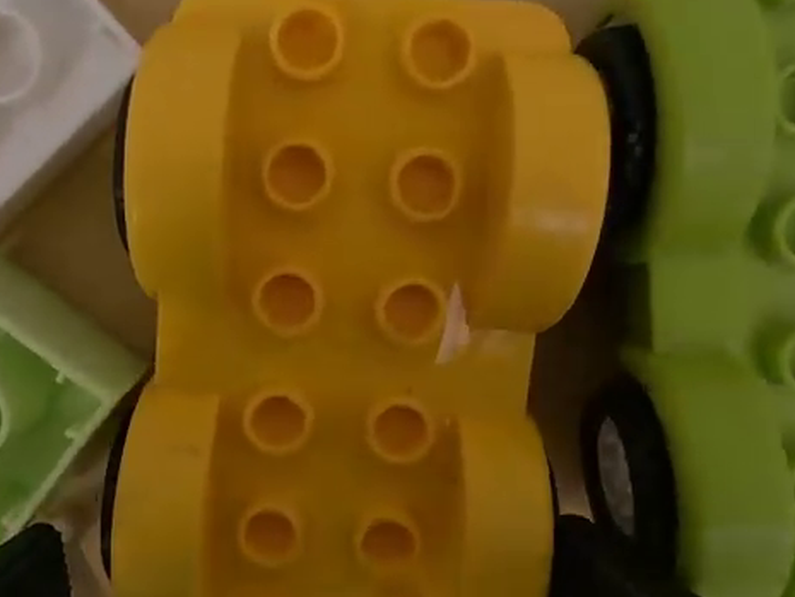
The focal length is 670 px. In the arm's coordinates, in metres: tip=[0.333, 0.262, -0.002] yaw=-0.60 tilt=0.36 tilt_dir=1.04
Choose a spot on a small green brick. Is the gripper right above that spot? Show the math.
Small green brick: pixel (26, 334)
Going straight down, the gripper lands at: (307, 558)
Gap right in the picture ≈ -0.038 m
Gap up in the picture ≈ 0.034 m
Picture right, in the arm's axes = (cos(yaw), sin(yaw)) = (cos(-0.60), sin(-0.60)) = (0.825, -0.565)
Picture up, in the arm's axes = (-sin(yaw), cos(yaw)) = (0.565, 0.825)
Move = gap right × picture right + gap up × picture up = -0.038 × (0.825, -0.565) + 0.034 × (0.565, 0.825) = (-0.012, 0.050) m
New position = tip + move = (0.333, 0.262) + (-0.012, 0.050) = (0.321, 0.312) m
Distance to move = √((-0.012)² + 0.050²) = 0.051 m
Lined up (within 0.02 m)? 0.051 ≥ 0.02, so no
